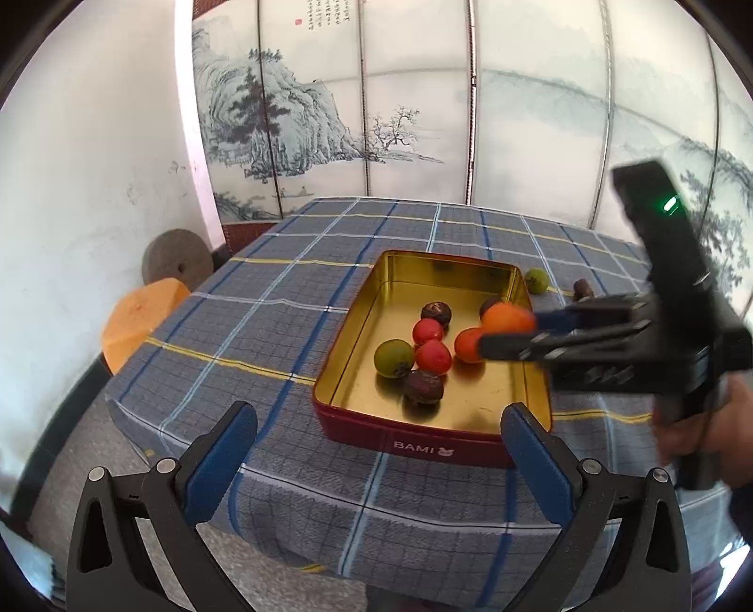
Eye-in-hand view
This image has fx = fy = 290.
Q1. gripper aperture needed for the yellow-green fruit at x=393, y=356?
A1. It's about 36 millimeters across.

Q2. Depth to the yellow-green fruit at x=393, y=356, please.
A2. It's 249 millimeters away.

Q3. which one closer to camera, the dark fruit at x=422, y=387 or the orange stool at x=140, y=313?
A3. The dark fruit is nearer the lens.

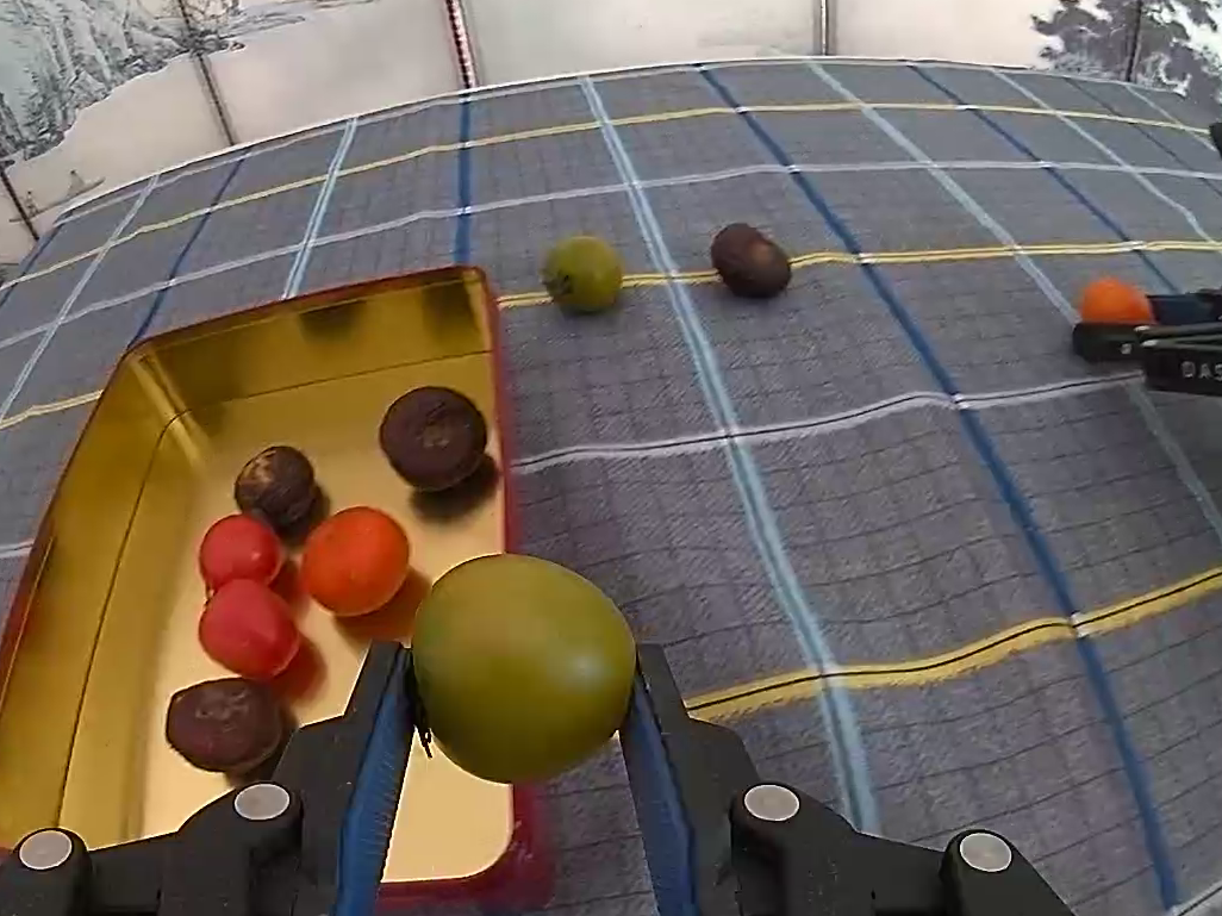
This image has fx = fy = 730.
Q4. Depth to the dark fruit at x=432, y=436, please.
A4. It's 264 millimeters away.

